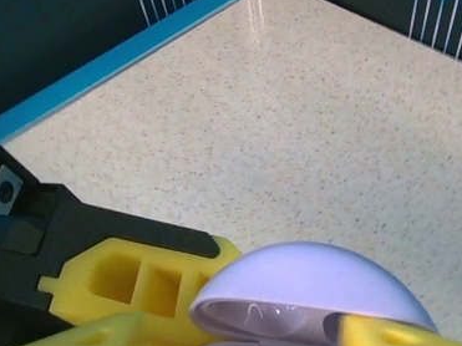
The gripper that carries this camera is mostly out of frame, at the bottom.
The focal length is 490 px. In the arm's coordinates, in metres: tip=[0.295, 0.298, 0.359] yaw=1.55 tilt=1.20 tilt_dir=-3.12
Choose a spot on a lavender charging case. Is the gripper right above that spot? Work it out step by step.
Lavender charging case: pixel (301, 296)
Where the gripper would land: (243, 337)
Offset right in the picture ≈ 0.011 m
Offset up in the picture ≈ 0.002 m
Picture right, in the arm's axes = (cos(yaw), sin(yaw)) = (cos(1.55), sin(1.55)) = (0.021, 1.000)
Picture up, in the arm's axes = (-sin(yaw), cos(yaw)) = (-1.000, 0.021)
Move = offset right * picture right + offset up * picture up = 0.011 * (0.021, 1.000) + 0.002 * (-1.000, 0.021) = (-0.002, 0.011) m
Goal = tip + move = (0.295, 0.298) + (-0.002, 0.011) = (0.293, 0.309) m
Distance to move = sqrt((-0.002)^2 + 0.011^2) = 0.011 m
Lined up (within 0.02 m)? 0.011 < 0.02, so yes
